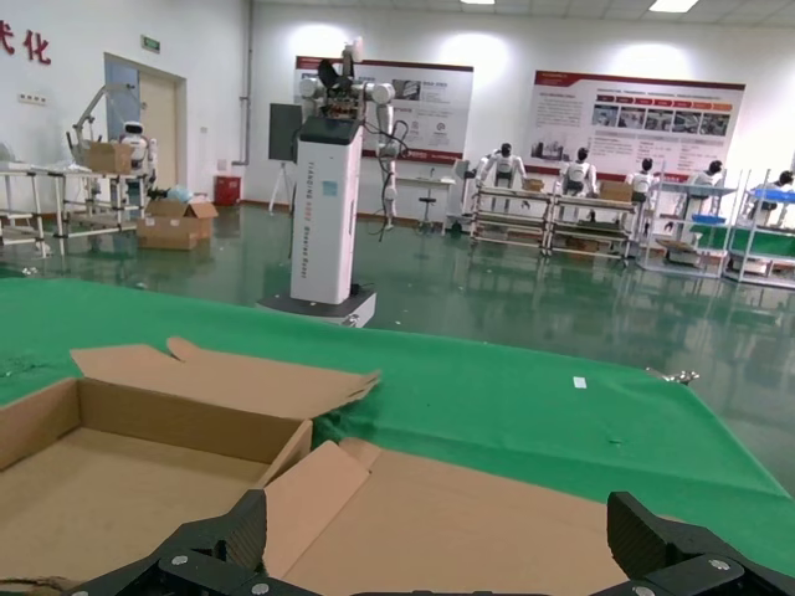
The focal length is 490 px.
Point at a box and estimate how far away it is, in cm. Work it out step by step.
Position in the image: (106, 158)
Endpoints: (108, 173), (110, 142)
Apparent size = sqrt((110 - 108)^2 + (173 - 142)^2) = 31 px
True size: about 29.3 cm
Depth = focal length * true size / apparent size = 490 * 29.3 / 31 = 463.1 cm
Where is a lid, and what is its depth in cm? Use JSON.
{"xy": [261, 385], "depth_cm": 58.1}
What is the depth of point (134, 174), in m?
4.86
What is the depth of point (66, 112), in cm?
492.1
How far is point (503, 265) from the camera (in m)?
5.20
